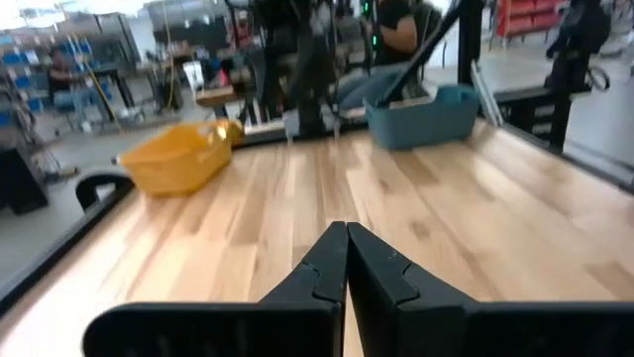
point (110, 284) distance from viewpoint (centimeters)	37.7
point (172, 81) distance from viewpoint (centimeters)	479.4
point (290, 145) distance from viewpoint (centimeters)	72.3
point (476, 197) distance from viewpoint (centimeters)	42.1
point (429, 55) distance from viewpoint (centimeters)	68.9
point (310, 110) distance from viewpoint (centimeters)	72.7
